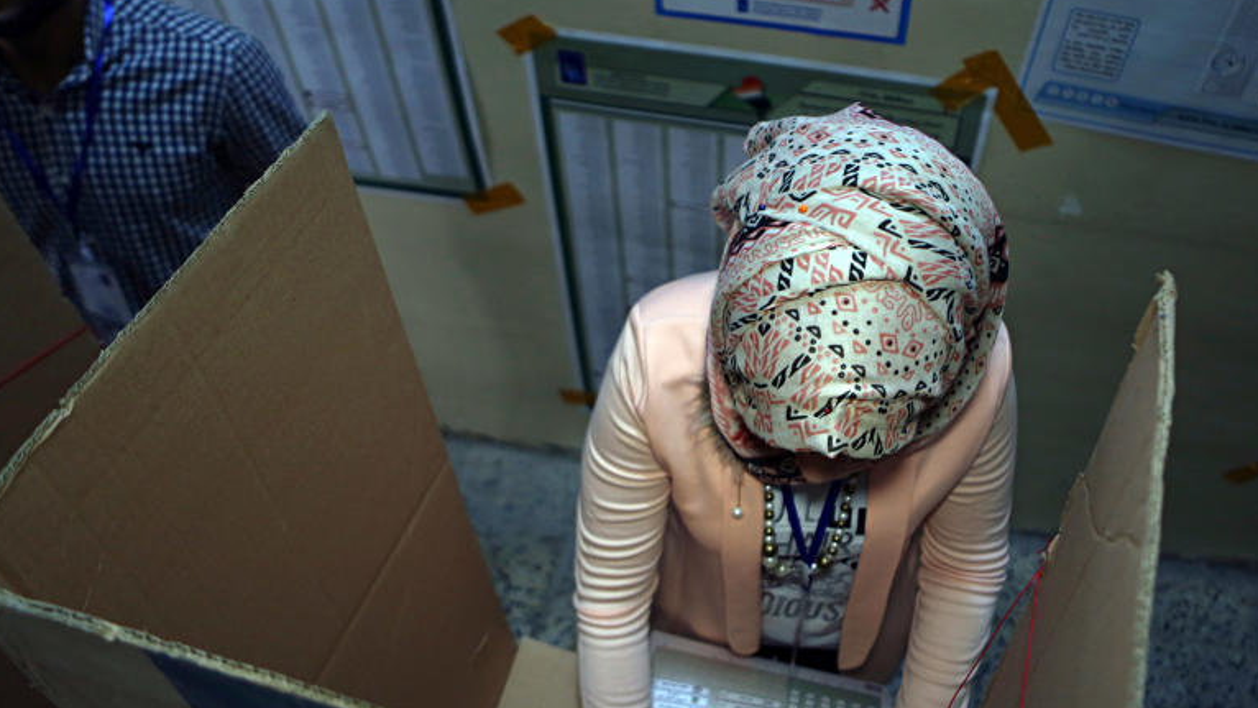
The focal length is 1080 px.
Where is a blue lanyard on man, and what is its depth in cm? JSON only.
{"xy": [68, 206], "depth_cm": 122.2}
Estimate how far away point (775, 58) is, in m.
1.19
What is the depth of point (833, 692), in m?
1.08
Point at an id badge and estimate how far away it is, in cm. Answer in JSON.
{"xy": [99, 293], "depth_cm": 129.5}
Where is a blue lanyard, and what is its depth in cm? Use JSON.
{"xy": [84, 142], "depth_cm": 118.6}
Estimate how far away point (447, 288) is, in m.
1.59
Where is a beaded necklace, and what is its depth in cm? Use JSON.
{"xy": [823, 528], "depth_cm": 94.4}
